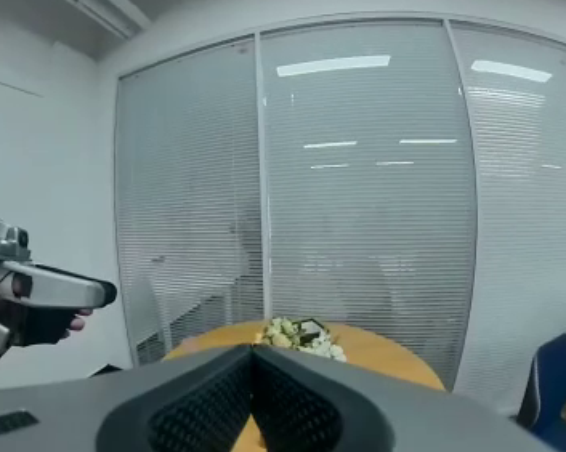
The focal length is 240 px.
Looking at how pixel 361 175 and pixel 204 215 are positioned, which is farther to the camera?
pixel 204 215

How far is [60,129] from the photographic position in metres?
1.167

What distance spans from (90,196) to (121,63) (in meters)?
1.052

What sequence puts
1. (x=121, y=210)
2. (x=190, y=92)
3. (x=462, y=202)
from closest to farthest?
(x=462, y=202) → (x=190, y=92) → (x=121, y=210)

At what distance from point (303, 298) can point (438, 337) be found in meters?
0.776

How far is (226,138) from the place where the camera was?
1.302 m

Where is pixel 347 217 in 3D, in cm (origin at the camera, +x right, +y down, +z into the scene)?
(32.2, -4.5, 120.6)

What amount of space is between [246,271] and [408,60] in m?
1.461

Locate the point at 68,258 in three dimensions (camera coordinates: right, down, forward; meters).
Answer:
(-1.346, 0.204, 1.183)

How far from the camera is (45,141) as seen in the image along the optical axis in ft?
3.514

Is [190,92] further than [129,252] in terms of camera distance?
No

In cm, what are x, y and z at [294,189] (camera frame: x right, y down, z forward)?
(5.9, -18.6, 124.6)

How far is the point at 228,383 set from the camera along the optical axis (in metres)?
0.080

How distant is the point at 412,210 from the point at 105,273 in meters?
1.965

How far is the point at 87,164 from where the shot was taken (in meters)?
1.372

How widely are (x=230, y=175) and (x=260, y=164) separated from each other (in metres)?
0.190

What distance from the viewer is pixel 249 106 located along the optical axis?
1.269 meters

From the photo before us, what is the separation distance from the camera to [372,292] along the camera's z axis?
1.200m

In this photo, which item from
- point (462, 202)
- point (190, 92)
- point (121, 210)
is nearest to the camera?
point (462, 202)

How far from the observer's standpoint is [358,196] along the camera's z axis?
1.190m

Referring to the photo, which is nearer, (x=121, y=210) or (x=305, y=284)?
(x=305, y=284)

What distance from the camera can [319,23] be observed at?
115.1cm

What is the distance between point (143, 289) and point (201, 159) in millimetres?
956
